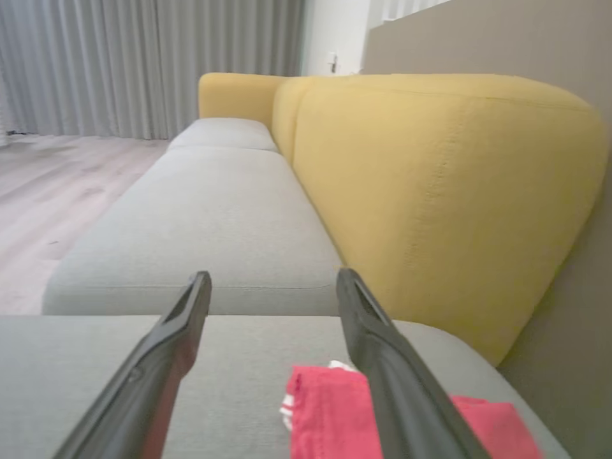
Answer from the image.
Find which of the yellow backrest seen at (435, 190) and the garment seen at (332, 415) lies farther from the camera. the yellow backrest
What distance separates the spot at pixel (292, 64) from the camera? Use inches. around 130.4 in
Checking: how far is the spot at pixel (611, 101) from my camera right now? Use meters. around 0.503 m
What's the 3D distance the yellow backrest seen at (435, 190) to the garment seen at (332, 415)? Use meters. around 0.359 m
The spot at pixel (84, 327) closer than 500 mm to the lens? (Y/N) Y
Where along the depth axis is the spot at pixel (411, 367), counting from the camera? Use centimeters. around 7.2 cm
